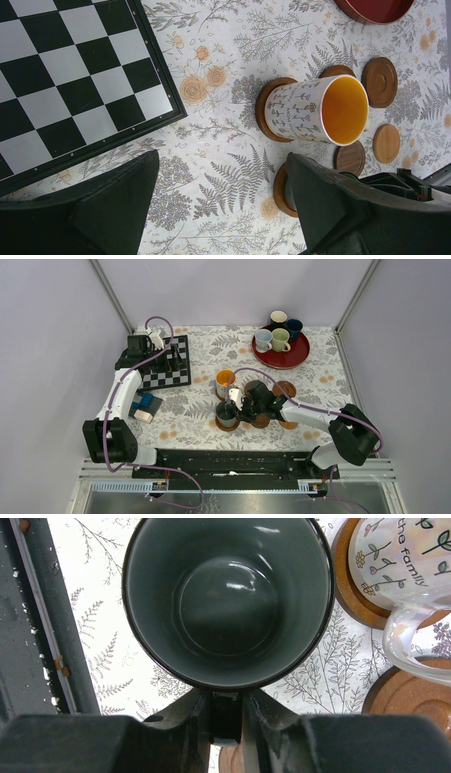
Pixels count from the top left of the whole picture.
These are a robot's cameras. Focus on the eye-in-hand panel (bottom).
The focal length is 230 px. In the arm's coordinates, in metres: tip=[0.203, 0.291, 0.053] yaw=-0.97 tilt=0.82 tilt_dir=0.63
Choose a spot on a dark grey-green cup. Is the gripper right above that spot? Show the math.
Dark grey-green cup: at (228, 598)
Where the gripper would land: (226, 676)
Gap right in the picture ≈ 0.001 m
Gap up in the picture ≈ 0.049 m
Picture right, in the arm's axes = (cos(yaw), sin(yaw)) = (cos(-0.97), sin(-0.97)) = (0.565, -0.825)
Picture up, in the arm's axes = (-sin(yaw), cos(yaw)) = (0.825, 0.565)
Move = gap right · picture right + gap up · picture up = 0.001 · (0.565, -0.825) + 0.049 · (0.825, 0.565) = (0.041, 0.027) m
Goal = tip + move = (0.203, 0.291) + (0.041, 0.027) = (0.244, 0.318) m
Distance to move = √(0.041² + 0.027²) = 0.049 m
Lined up (within 0.02 m)? 0.049 ≥ 0.02, so no
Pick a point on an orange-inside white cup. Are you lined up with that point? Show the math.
Orange-inside white cup: at (403, 555)
Where the gripper would land: (226, 676)
Gap right in the picture ≈ 0.094 m
Gap up in the picture ≈ 0.068 m
Picture right, in the arm's axes = (cos(yaw), sin(yaw)) = (cos(-0.97), sin(-0.97)) = (0.565, -0.825)
Picture up, in the arm's axes = (-sin(yaw), cos(yaw)) = (0.825, 0.565)
Move = gap right · picture right + gap up · picture up = 0.094 · (0.565, -0.825) + 0.068 · (0.825, 0.565) = (0.109, -0.039) m
Goal = tip + move = (0.203, 0.291) + (0.109, -0.039) = (0.312, 0.252) m
Distance to move = √(0.109² + (-0.039)²) = 0.116 m
Lined up (within 0.02 m)? 0.116 ≥ 0.02, so no
